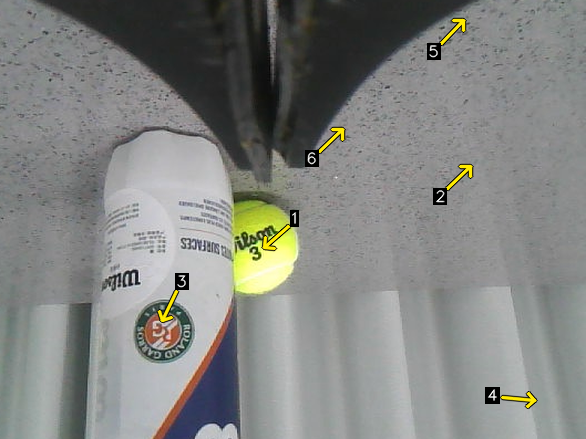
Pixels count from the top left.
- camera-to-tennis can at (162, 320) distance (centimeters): 25.9
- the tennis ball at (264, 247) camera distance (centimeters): 36.8
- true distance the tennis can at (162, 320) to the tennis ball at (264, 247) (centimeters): 12.1
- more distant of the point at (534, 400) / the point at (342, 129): point at (534, 400)
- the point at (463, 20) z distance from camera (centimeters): 24.7
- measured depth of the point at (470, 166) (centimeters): 37.8
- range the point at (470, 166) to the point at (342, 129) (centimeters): 10.8
